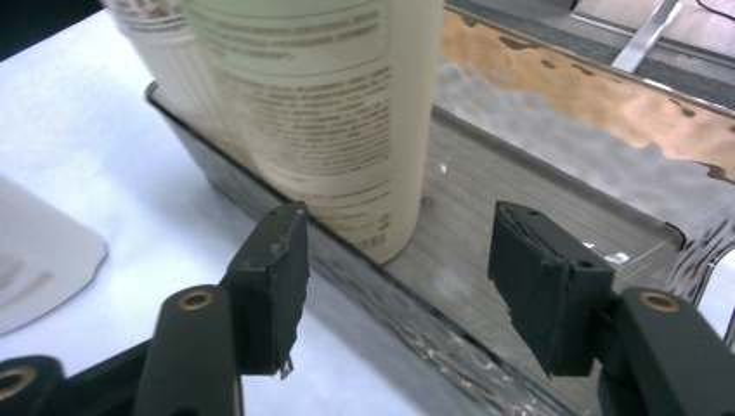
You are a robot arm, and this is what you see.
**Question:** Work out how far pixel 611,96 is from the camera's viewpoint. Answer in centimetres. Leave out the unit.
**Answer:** 18.8

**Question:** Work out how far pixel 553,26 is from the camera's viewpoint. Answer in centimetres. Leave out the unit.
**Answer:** 136.9

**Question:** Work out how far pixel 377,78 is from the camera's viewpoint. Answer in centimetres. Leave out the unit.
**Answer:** 10.2

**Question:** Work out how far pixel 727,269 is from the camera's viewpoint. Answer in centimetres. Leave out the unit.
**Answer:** 20.0

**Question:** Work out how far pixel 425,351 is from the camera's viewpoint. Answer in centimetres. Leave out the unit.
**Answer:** 16.6

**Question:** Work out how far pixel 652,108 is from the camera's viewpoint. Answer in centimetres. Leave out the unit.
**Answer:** 18.0

